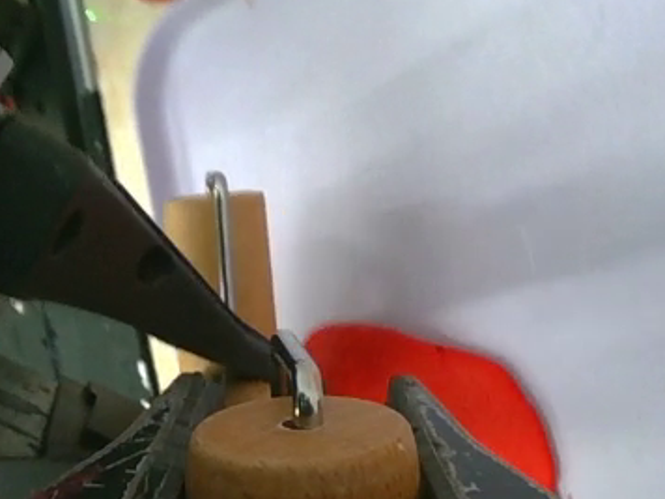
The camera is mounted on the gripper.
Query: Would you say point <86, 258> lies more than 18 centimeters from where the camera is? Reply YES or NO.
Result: NO
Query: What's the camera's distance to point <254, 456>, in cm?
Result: 9.6
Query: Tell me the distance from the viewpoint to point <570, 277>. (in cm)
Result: 22.2
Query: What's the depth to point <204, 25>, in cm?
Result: 31.5
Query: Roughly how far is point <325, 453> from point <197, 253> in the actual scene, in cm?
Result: 9.7
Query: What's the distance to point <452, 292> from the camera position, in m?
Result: 0.246
